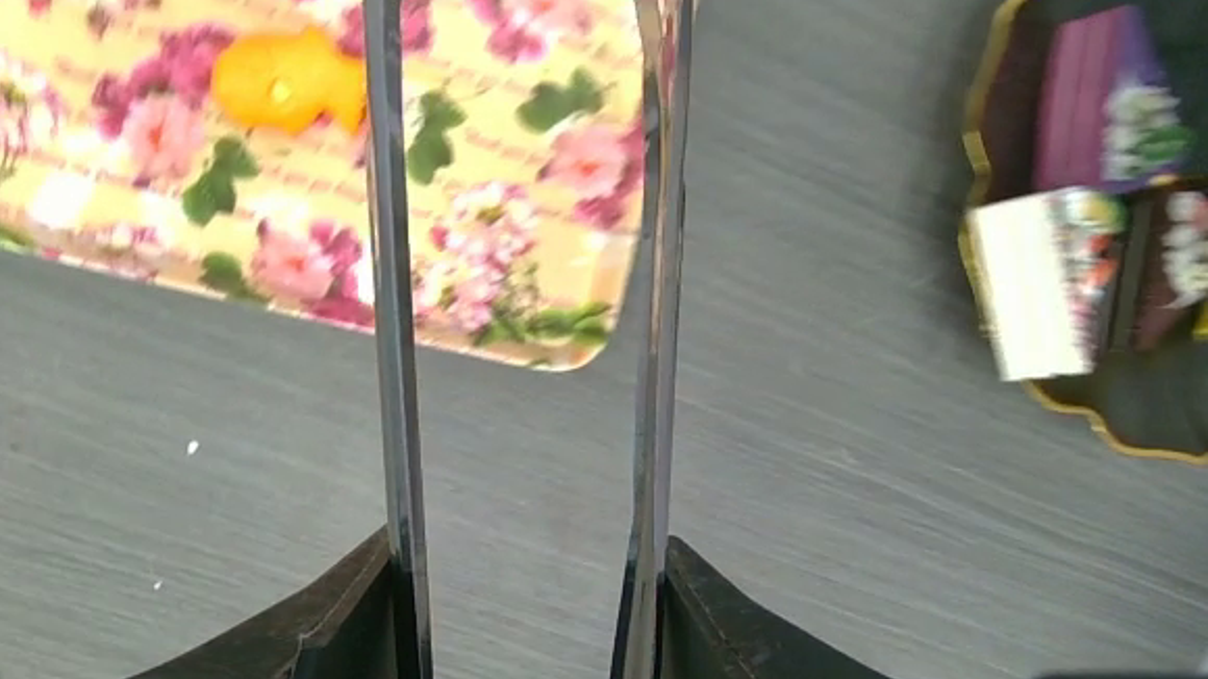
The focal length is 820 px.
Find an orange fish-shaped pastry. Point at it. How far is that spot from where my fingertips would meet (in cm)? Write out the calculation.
Where the fingertips would meet: pixel (529, 549), depth ~ 14.9 cm
Orange fish-shaped pastry: pixel (275, 78), depth ~ 30.2 cm
Forward = object depth - fingertip depth = 30.2 - 14.9 = 15.3 cm
Right of the fingertips ~ -9.7 cm
Down from the fingertips ~ -15.7 cm
Total distance = sqrt(forward**2 + right**2 + down**2) = sqrt(15.3**2 + (-9.7)**2 + (-15.7)**2) = 24.0 cm
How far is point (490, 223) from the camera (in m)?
0.34
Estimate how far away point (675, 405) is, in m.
0.36
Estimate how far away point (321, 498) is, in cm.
35.0
